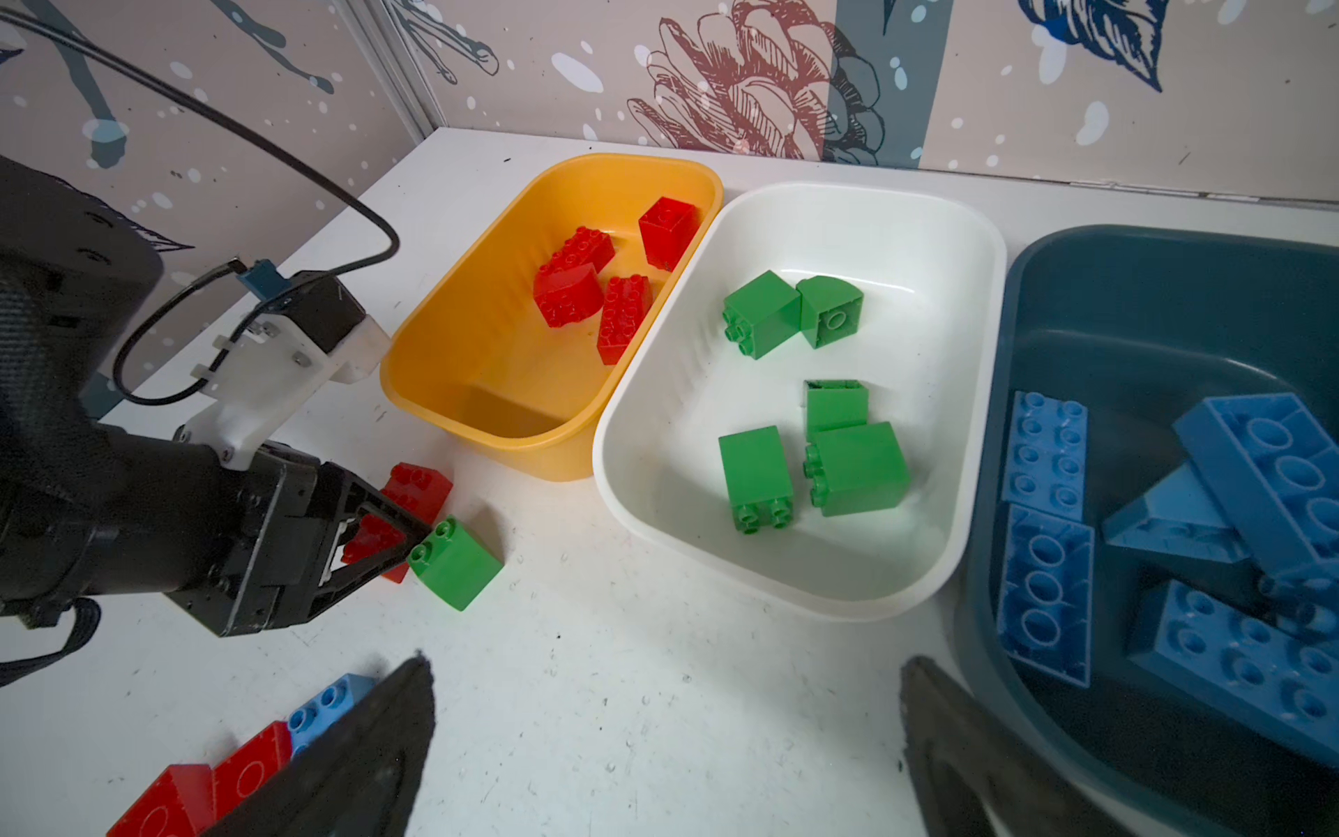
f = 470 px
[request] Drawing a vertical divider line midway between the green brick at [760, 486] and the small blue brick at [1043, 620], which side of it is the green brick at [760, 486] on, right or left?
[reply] Left.
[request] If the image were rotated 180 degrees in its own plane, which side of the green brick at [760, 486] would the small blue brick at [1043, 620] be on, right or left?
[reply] Left.
